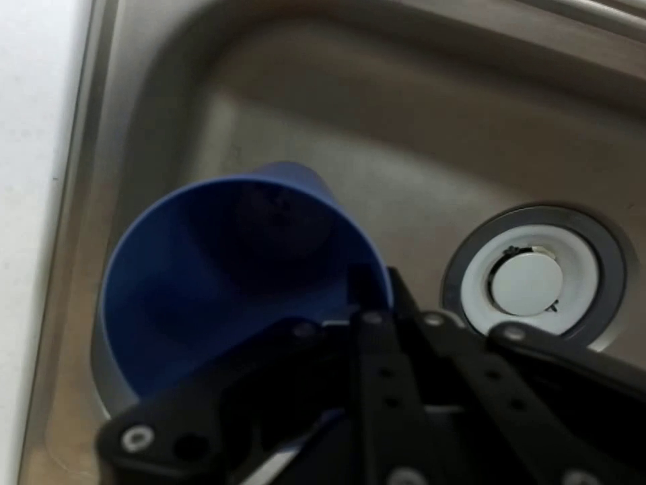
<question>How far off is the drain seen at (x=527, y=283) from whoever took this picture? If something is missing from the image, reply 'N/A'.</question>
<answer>22.1 inches</answer>
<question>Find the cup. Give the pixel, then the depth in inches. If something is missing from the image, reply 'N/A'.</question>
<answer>(x=177, y=276), 7.6 inches</answer>
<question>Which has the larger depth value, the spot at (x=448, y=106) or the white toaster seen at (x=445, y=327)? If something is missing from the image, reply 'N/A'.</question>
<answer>N/A</answer>
